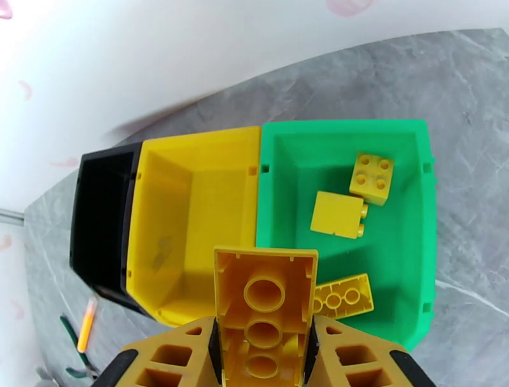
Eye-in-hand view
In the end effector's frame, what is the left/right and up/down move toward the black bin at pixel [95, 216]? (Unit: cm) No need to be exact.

21 centimetres to the left, 7 centimetres down

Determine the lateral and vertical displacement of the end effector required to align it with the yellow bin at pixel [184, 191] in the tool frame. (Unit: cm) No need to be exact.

9 centimetres to the left, 4 centimetres down

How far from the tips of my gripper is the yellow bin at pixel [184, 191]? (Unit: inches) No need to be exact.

Around 9 inches

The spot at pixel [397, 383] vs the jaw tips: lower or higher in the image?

Lower

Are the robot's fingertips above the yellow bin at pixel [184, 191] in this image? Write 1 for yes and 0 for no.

0

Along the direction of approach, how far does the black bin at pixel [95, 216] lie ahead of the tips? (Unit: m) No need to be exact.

Around 0.19 metres

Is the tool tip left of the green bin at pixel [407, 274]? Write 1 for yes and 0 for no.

1

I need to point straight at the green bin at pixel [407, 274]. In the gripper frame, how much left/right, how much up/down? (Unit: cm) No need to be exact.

11 centimetres to the right, 5 centimetres down

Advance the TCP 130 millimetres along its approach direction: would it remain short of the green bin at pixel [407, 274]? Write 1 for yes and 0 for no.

0

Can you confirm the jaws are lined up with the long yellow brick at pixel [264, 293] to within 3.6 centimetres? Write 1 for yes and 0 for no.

1

